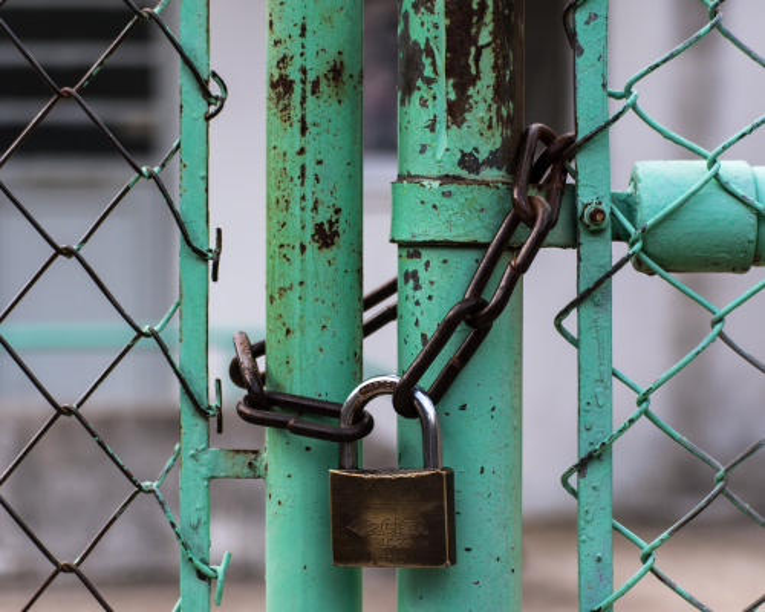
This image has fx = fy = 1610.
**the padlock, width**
0.051 m

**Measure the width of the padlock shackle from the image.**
0.041 m

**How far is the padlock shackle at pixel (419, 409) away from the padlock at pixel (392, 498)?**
0.039 m

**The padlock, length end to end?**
0.078 m

